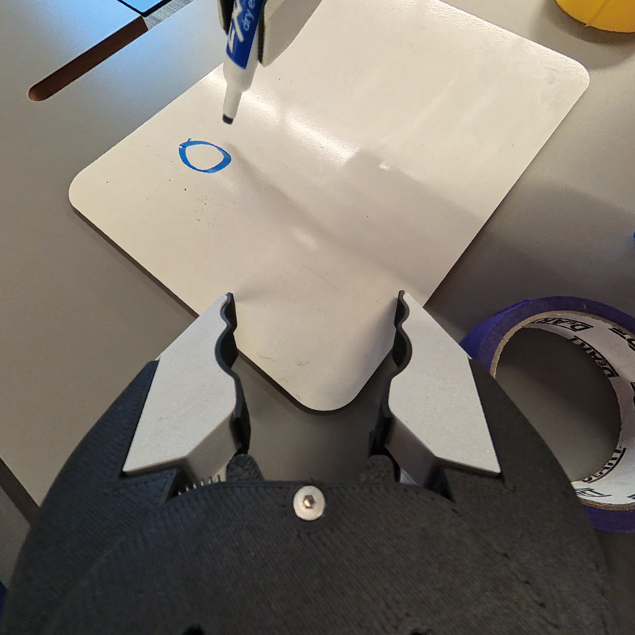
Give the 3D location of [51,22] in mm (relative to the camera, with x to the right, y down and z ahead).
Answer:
(-227, -251, 227)

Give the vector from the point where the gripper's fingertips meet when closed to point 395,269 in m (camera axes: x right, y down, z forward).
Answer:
(0.047, -0.014, 0.005)

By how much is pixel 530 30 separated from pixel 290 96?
0.206 meters

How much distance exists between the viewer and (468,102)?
19.4cm

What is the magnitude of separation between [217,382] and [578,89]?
313 millimetres

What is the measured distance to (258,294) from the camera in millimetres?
154

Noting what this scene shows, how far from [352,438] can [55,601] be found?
0.362 ft

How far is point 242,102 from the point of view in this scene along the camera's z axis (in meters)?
0.197

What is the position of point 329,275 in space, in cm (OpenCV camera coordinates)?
(0.7, -2.5, 15.8)

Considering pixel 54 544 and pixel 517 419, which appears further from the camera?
pixel 517 419

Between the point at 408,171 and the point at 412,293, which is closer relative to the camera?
the point at 412,293

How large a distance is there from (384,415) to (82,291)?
18.4cm

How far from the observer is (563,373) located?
14.2cm

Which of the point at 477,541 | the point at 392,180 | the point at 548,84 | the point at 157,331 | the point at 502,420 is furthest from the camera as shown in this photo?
the point at 548,84

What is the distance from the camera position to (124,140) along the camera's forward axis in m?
0.188

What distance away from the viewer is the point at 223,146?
0.185 meters

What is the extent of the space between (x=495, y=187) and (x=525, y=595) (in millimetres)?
203

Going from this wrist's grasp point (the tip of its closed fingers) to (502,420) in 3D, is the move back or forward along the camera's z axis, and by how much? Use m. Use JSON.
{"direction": "back", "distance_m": 0.084}

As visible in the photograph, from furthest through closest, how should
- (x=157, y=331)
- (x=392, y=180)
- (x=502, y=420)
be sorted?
(x=392, y=180), (x=157, y=331), (x=502, y=420)

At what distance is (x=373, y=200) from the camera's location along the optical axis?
0.564 ft

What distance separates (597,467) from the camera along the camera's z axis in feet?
0.422

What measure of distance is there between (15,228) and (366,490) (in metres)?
0.251

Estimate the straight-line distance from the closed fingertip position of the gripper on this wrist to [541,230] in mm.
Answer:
146

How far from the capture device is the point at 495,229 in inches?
6.56

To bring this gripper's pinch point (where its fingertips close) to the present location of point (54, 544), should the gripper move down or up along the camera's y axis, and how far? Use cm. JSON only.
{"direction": "down", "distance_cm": 5.6}

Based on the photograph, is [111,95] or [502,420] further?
[111,95]

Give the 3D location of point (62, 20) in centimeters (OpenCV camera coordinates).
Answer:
(-21.9, -25.5, 22.8)
